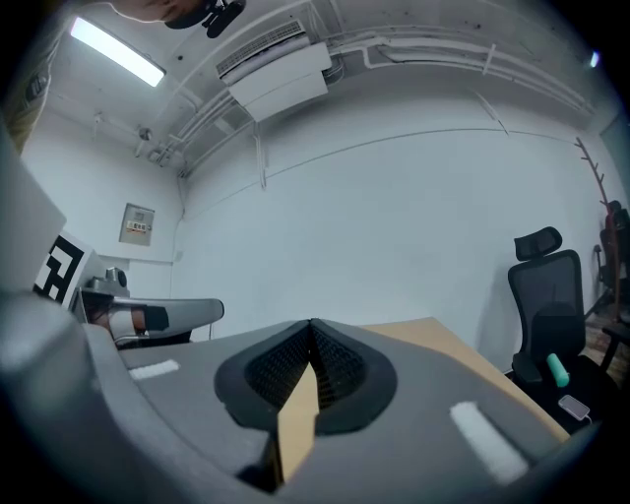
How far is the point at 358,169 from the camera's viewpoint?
102.0 cm

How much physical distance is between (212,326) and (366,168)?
2.203 metres

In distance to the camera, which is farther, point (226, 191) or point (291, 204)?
point (226, 191)

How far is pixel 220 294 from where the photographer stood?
1.395 metres

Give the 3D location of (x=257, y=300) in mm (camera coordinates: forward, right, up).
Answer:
(1206, -488, -445)

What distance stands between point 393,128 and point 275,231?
1.329 metres

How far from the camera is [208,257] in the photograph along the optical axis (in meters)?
1.547

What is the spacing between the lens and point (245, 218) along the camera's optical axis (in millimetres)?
1375

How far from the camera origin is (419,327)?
64.5 centimetres

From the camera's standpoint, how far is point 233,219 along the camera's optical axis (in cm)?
144.4

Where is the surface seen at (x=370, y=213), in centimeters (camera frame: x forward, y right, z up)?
(95.6, 38.3, 24.5)

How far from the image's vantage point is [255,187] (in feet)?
4.534

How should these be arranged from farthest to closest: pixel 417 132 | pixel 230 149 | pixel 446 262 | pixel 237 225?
1. pixel 230 149
2. pixel 237 225
3. pixel 417 132
4. pixel 446 262

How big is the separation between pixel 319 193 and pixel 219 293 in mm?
1429

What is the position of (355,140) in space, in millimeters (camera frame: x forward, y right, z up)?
(1056, 350, 909)

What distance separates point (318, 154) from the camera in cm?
116.5

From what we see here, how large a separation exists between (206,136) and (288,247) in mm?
2084

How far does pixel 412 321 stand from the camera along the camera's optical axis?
743 mm

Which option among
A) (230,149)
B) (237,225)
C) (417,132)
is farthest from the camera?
(230,149)

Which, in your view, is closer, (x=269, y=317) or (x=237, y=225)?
(x=269, y=317)

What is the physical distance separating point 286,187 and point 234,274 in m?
0.954

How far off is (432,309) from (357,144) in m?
1.322

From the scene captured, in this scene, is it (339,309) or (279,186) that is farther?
(279,186)
